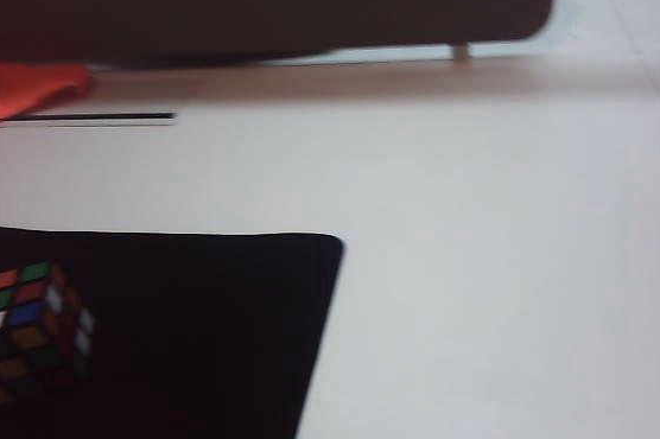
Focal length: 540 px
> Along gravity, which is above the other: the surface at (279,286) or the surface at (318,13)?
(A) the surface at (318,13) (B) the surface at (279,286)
(A)
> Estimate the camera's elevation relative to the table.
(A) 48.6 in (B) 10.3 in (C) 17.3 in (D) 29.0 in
(B)
